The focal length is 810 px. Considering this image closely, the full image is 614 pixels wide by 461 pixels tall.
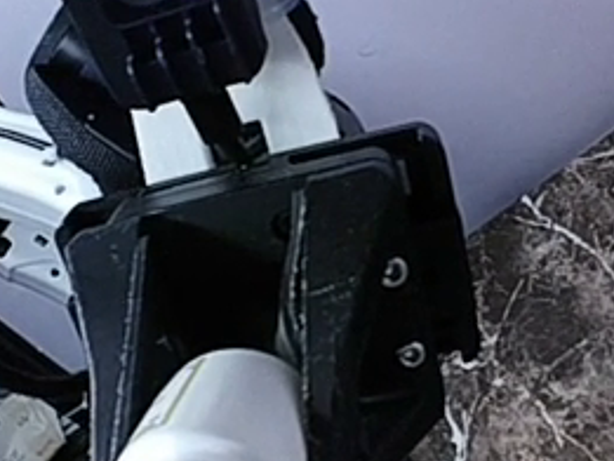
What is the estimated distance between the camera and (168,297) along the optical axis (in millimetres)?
183

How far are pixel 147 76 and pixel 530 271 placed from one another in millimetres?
541

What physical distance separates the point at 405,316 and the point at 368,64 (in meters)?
0.52

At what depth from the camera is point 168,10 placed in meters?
0.16

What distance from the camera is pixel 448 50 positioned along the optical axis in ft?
2.23

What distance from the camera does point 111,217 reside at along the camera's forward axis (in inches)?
7.56

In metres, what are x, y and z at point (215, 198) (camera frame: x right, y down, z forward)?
(-0.021, -0.007, 0.182)

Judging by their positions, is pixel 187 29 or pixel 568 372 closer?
pixel 187 29

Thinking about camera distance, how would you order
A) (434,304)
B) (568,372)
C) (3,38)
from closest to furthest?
(434,304)
(568,372)
(3,38)

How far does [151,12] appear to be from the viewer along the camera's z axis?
6.21 inches

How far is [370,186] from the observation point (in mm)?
171

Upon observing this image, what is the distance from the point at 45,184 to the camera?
0.38m

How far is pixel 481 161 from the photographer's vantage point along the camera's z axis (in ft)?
2.43

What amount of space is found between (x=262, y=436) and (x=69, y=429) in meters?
0.87

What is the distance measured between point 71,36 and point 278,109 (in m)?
0.09

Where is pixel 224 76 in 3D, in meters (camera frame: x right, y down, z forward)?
(-0.017, -0.032, 0.167)

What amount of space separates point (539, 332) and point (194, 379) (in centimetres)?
51.5

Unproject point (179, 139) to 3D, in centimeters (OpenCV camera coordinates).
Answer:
(-3.2, -2.3, 20.0)

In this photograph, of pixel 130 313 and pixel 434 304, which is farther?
pixel 434 304

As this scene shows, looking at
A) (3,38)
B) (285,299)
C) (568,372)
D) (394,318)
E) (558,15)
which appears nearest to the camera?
(285,299)

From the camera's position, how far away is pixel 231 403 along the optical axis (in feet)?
0.41

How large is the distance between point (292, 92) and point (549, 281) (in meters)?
0.49

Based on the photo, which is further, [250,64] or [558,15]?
[558,15]
